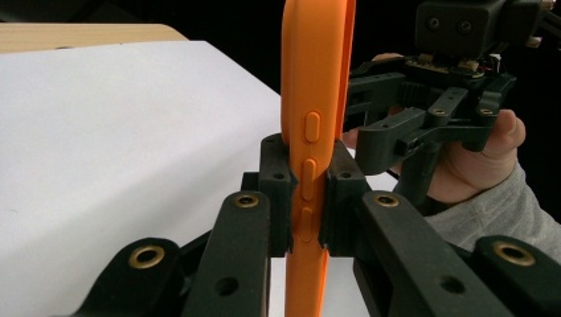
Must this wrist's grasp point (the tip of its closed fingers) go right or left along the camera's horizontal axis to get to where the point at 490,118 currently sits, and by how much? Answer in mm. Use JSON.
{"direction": "right", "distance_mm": 92}

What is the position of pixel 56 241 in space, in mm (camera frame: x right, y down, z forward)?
(-162, 60, 206)

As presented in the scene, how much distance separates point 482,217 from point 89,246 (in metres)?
0.318

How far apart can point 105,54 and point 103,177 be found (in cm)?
21.7

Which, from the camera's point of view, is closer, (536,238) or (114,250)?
(114,250)

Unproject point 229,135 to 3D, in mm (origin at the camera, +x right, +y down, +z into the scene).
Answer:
(-69, -32, 390)

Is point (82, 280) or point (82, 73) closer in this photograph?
point (82, 280)

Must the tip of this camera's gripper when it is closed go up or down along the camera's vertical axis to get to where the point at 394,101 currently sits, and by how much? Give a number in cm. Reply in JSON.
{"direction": "up", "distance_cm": 4.2}

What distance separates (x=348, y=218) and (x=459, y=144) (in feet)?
0.584

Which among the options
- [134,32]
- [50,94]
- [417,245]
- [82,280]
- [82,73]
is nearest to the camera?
[417,245]

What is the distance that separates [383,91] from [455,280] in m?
0.164

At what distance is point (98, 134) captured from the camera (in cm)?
29.0

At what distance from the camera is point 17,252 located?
0.625 ft

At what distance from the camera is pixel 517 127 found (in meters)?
0.178

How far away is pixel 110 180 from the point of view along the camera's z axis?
0.260 m

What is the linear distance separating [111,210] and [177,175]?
0.074 meters

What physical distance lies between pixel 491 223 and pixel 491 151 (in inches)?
3.67

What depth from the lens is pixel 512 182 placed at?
233mm

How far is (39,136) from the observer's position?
0.257 metres

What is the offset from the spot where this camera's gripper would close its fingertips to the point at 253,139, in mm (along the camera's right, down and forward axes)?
(-48, -30, 299)

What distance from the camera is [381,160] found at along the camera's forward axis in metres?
0.130

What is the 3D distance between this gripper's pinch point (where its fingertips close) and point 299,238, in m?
0.029

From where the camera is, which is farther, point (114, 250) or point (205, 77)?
point (205, 77)

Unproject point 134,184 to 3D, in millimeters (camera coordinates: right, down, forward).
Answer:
(-137, 24, 268)

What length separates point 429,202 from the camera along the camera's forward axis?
0.871 ft

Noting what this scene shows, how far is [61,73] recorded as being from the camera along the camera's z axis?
12.78 inches

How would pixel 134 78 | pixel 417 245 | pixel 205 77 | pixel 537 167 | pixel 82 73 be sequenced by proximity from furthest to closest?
pixel 537 167 → pixel 205 77 → pixel 134 78 → pixel 82 73 → pixel 417 245
